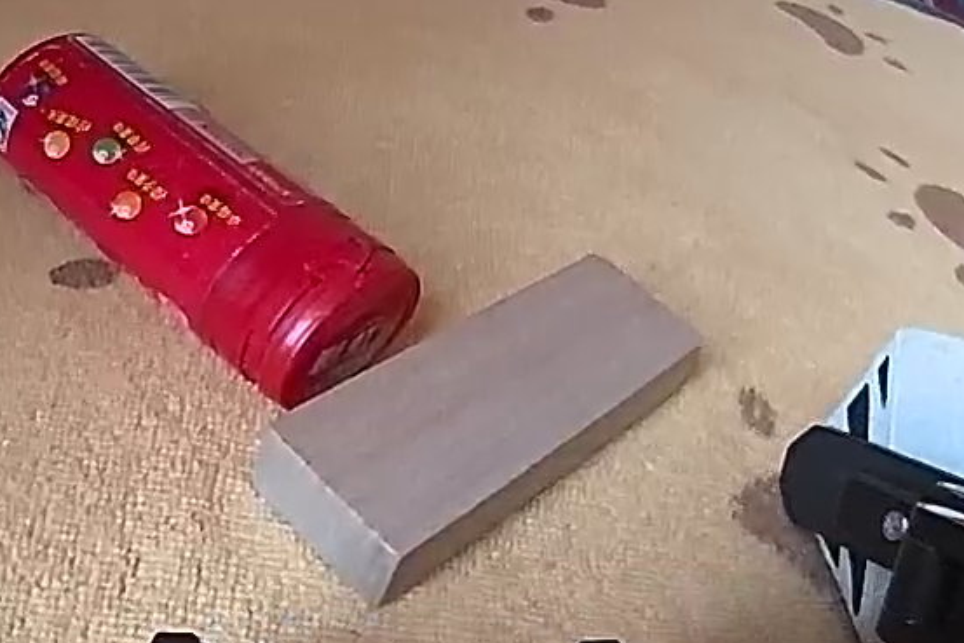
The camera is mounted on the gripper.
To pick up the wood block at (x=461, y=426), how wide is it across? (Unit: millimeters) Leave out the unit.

32

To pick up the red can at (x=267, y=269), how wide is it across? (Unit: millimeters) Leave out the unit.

29

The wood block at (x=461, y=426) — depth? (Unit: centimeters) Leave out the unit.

17.0

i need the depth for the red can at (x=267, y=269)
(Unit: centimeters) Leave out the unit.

16.7

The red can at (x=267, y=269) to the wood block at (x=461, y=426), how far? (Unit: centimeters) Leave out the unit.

3.9

